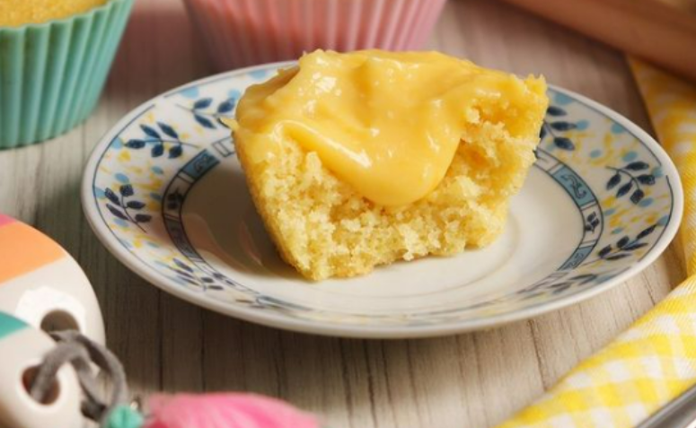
1. Report the depth value at pixel <397, 285>. Use centimeters. No need to be exact.
42 cm.
2. Report the depth value at the yellow sponge cake at <384, 155>. Use centimeters. No need to be exact.
42 cm.
3. Report the depth value at the white ceramic plate at <495, 284>. Use centimeters. No need to be exact.
42 cm.
4. Report the depth value at the yellow curd topping at <375, 115>. Use centimeters. No need to be exact.
42 cm.
5. Report the depth value at pixel <589, 3>. Use centimeters. No need to be exact.
54 cm.
6. Report the depth value at pixel <80, 33>. Use centimeters. No need to be exact.
47 cm.
